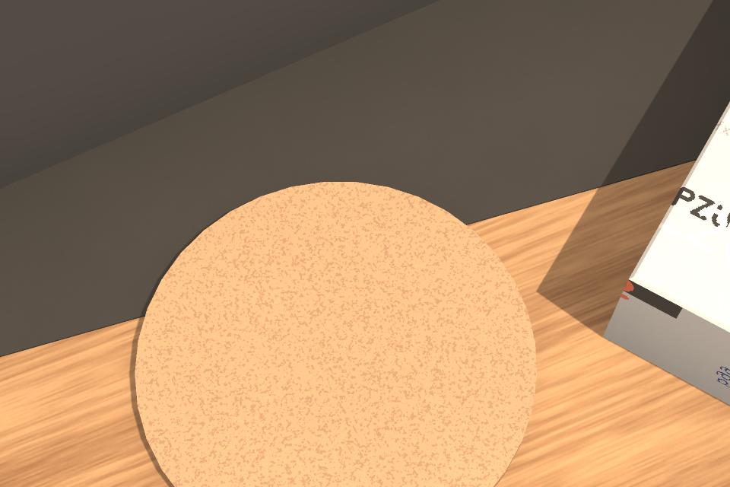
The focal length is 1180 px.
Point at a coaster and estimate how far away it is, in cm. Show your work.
Location: (336, 348)
Endpoints: (140, 334), (532, 334)
Apparent size = 532 − 140 = 392 px
True size ≈ 10.2 cm
Depth = focal length × true size ÷ apparent size = 1180 × 10.2 ÷ 392 = 30.7 cm
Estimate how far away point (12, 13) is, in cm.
27.8
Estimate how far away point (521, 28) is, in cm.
35.4
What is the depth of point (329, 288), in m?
0.31
